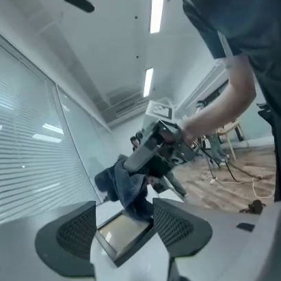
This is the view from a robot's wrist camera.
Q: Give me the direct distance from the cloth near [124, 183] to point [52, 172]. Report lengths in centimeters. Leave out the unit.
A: 58.6
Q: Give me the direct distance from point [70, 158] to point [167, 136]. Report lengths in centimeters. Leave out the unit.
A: 82.3
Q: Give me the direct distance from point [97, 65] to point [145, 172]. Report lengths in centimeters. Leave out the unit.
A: 254.2
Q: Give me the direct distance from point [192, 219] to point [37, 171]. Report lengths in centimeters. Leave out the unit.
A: 64.9
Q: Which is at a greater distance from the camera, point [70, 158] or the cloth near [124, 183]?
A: point [70, 158]
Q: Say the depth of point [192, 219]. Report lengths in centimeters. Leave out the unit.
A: 5.0
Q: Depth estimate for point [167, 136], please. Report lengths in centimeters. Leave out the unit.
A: 20.8
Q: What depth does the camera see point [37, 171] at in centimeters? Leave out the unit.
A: 36.0
